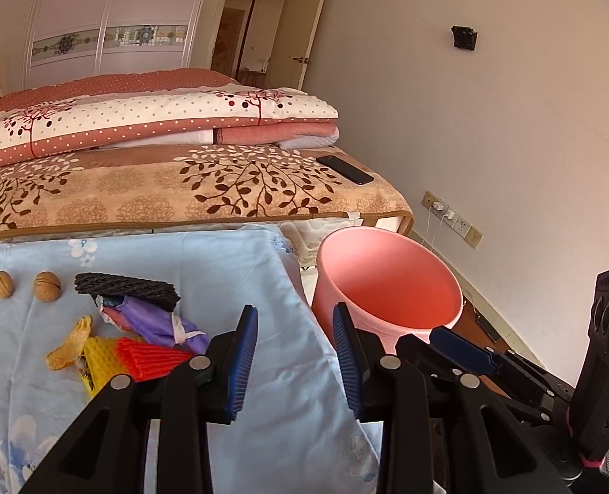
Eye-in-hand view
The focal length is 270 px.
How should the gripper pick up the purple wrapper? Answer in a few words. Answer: Pinch it gently by the middle.
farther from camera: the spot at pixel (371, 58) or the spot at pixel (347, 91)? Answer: the spot at pixel (347, 91)
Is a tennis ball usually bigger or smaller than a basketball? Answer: A tennis ball is much smaller than a basketball.
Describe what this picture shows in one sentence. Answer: A black two-fingered gripper is held over a blue cloth with walnuts and a few colourful items on it, beside a pink bucket and a bed in a bedroom.
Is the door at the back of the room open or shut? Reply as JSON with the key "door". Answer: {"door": "open"}
